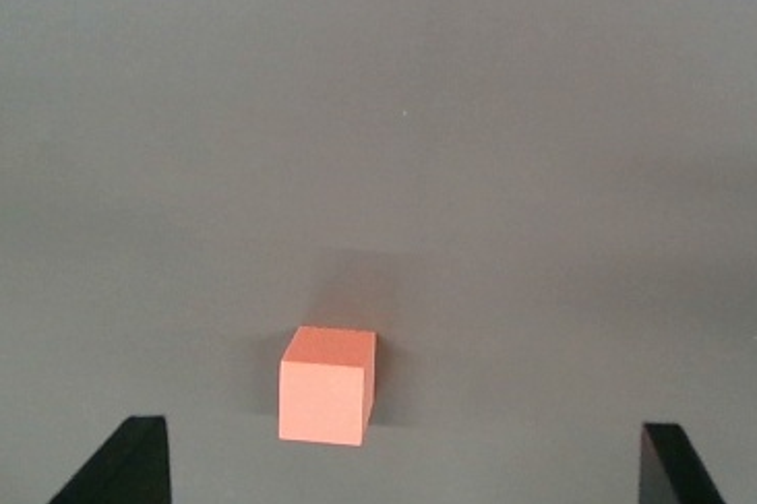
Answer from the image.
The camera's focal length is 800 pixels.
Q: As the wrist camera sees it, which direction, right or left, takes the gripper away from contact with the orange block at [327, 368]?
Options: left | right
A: right
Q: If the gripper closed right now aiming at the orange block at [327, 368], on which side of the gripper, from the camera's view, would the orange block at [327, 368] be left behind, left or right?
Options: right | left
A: left
